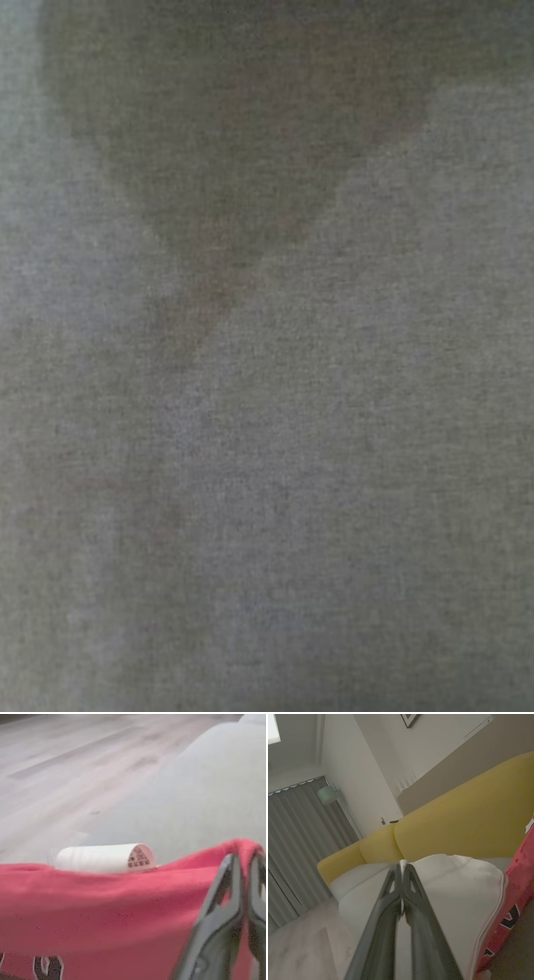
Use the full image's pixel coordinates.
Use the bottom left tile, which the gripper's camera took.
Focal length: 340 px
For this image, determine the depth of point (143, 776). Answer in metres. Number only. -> 1.710
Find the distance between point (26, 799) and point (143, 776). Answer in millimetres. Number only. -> 515
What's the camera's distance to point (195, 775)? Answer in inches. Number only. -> 28.4
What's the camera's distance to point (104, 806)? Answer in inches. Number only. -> 56.9
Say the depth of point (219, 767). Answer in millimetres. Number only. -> 749
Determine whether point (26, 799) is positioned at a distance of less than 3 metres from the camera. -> Yes.
